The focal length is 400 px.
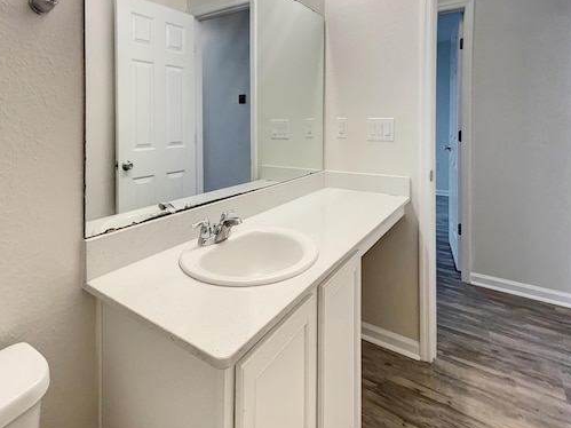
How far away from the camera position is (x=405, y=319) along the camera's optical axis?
2045mm

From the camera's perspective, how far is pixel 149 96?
1247 millimetres

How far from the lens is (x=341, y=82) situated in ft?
7.03

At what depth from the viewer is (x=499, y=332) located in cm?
225

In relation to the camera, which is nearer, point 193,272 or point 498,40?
point 193,272

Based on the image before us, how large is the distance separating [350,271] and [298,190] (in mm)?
788

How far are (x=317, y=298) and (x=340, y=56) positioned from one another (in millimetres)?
1533

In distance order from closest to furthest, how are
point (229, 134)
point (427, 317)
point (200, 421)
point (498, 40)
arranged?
point (200, 421) < point (229, 134) < point (427, 317) < point (498, 40)

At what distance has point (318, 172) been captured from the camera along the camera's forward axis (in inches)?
85.7

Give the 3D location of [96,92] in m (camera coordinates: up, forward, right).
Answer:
(0.31, 1.03, -0.48)

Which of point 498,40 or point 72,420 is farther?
point 498,40

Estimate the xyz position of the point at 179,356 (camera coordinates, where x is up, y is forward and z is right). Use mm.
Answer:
(-291, 798, -217)

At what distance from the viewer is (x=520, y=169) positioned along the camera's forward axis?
8.92 feet

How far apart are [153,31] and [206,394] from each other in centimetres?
107

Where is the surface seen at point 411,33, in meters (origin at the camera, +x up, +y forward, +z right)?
(0.84, 1.89, 0.59)

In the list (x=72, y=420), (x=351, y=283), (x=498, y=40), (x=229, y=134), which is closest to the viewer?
(x=72, y=420)

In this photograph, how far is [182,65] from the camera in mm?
1374

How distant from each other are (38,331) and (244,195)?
2.83 ft

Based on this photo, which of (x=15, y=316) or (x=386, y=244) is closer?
(x=15, y=316)

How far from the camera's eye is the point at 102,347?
1.00 metres

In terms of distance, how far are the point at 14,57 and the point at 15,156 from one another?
0.64 feet

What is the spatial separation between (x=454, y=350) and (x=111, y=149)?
1.90 metres

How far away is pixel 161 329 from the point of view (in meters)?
0.75
